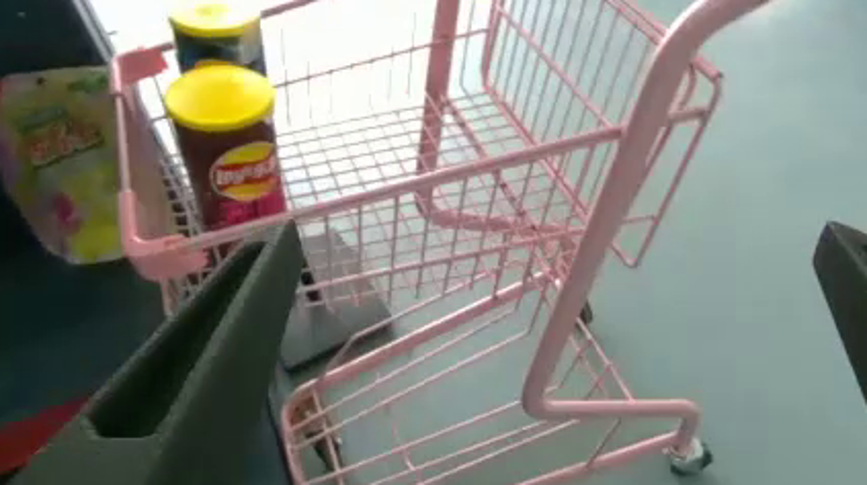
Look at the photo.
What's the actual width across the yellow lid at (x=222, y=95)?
I'd put it at 67 millimetres.
